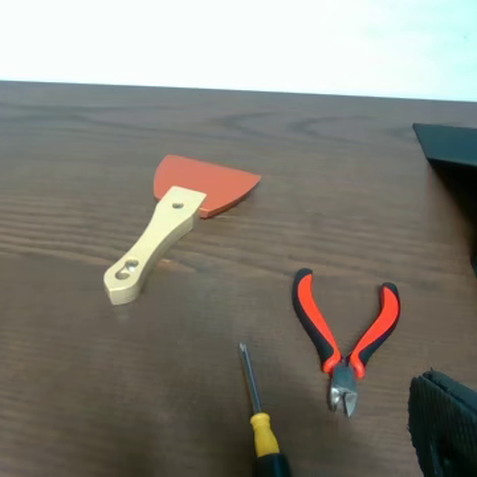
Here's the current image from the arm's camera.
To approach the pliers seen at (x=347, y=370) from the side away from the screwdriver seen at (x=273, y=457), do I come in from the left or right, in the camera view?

right

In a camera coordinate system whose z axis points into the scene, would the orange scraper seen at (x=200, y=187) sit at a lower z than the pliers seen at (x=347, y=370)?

no

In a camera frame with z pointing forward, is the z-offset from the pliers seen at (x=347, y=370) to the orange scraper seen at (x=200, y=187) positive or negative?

positive

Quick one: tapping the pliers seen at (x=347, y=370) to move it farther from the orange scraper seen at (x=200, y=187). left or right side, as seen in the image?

left

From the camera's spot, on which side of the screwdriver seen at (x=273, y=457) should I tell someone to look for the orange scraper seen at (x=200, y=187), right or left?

left

